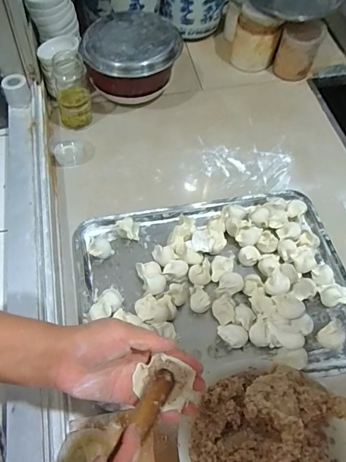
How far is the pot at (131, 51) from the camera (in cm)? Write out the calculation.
Opposite edges: (79, 49), (182, 49)
Physical size ~ 22.0 cm
Size in the image = 182 - 79 = 103 px
Focal length ~ 360 px
Distance from the camera = focal length * physical size / size in the image = 360 * 22.0 / 103 = 76.9 cm
